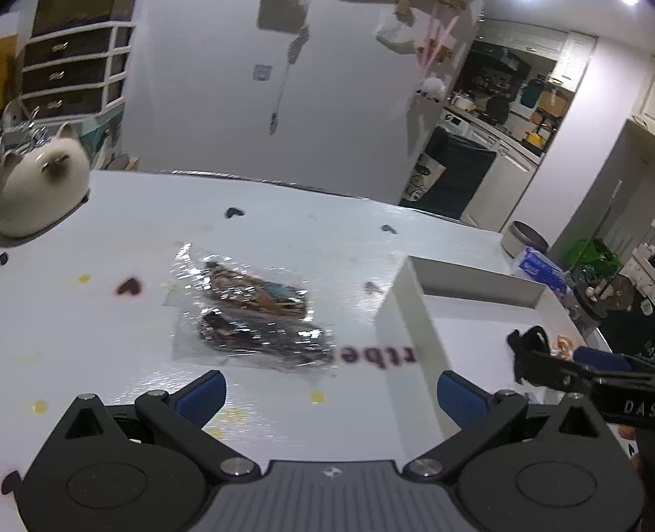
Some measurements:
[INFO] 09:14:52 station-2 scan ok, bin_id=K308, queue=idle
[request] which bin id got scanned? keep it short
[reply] Bin K308
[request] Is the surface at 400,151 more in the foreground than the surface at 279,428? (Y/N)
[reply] N
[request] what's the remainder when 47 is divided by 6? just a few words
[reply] The remainder is 5
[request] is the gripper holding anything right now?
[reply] No, the jaws are open with nothing between them.
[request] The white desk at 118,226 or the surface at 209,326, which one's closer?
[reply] The surface at 209,326
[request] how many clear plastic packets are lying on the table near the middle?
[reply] There are two clear plastic packets.
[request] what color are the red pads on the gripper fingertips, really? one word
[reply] Blue
